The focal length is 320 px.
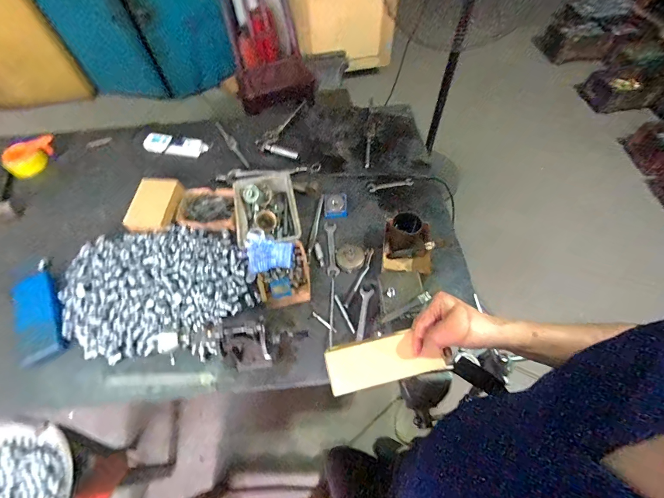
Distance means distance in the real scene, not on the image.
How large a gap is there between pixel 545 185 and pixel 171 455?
1.529m

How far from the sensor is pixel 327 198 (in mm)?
1004

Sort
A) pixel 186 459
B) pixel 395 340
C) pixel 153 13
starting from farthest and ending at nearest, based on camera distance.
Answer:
pixel 153 13, pixel 186 459, pixel 395 340

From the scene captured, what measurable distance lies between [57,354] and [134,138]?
0.758 m

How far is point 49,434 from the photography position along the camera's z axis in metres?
0.760

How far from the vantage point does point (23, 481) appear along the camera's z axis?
71.3 cm

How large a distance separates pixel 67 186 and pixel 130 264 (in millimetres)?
513

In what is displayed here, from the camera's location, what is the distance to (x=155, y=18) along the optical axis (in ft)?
6.446

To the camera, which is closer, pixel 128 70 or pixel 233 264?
pixel 233 264

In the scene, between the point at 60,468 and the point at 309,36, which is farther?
the point at 309,36

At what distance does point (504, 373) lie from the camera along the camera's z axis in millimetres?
587

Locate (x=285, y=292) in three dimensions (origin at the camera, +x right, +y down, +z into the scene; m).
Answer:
(-0.122, 0.115, 0.853)

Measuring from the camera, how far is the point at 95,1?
1884mm

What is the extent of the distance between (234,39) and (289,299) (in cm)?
184.6

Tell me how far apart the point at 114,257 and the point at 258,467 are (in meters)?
0.890

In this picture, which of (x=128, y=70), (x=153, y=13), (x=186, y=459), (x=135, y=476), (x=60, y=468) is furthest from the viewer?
(x=128, y=70)

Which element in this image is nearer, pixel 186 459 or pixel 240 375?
pixel 240 375

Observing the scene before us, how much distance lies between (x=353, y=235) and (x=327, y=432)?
2.656 ft

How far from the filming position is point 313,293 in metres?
0.856

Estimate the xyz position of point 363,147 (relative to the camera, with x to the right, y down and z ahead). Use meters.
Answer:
(0.110, -0.350, 1.125)

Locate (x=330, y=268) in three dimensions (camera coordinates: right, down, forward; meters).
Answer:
(-0.005, 0.054, 0.889)

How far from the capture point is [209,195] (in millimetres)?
995

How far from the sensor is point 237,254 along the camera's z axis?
0.905 meters
